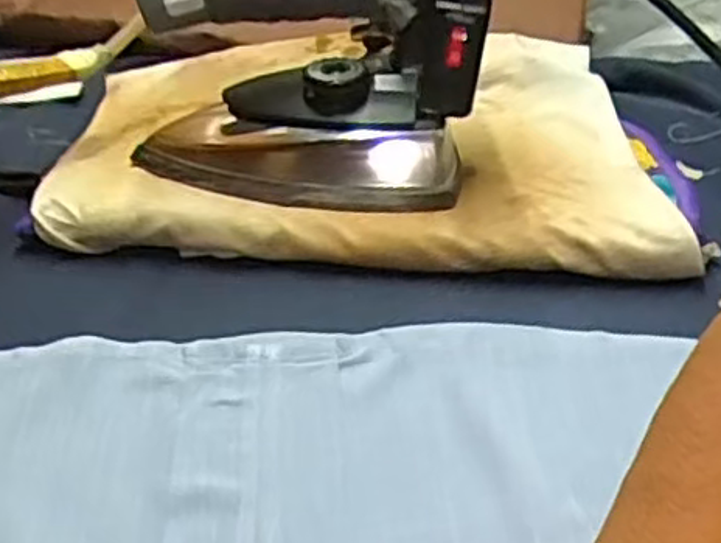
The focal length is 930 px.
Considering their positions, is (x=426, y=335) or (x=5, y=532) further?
(x=426, y=335)

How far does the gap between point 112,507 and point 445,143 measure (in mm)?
271

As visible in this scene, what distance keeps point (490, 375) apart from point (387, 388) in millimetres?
52

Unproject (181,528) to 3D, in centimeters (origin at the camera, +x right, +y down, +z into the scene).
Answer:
(-7.6, 11.0, 39.7)

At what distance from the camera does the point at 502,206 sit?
54.2cm

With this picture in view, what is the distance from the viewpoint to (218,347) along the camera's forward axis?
1.609ft

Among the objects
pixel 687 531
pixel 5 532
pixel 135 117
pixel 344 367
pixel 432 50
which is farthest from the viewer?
pixel 135 117

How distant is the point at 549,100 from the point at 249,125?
8.75 inches

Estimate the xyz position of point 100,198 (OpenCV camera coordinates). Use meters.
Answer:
(-0.150, -0.042, 0.555)

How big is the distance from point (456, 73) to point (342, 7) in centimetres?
7.4

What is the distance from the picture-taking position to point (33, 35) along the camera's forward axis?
796mm

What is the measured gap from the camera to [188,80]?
69.6cm

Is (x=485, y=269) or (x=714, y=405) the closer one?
(x=714, y=405)

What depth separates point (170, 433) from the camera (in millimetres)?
439

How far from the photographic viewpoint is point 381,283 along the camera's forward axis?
0.538 metres

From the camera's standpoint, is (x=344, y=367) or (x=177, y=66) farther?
(x=177, y=66)

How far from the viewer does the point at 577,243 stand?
1.706 ft

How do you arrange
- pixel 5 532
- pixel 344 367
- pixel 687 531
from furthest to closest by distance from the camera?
pixel 344 367, pixel 5 532, pixel 687 531

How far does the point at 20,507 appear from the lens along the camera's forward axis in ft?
1.330

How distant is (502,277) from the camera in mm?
533

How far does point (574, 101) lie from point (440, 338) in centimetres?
24.8

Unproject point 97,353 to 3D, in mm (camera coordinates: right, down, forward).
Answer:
(-134, 43, 484)
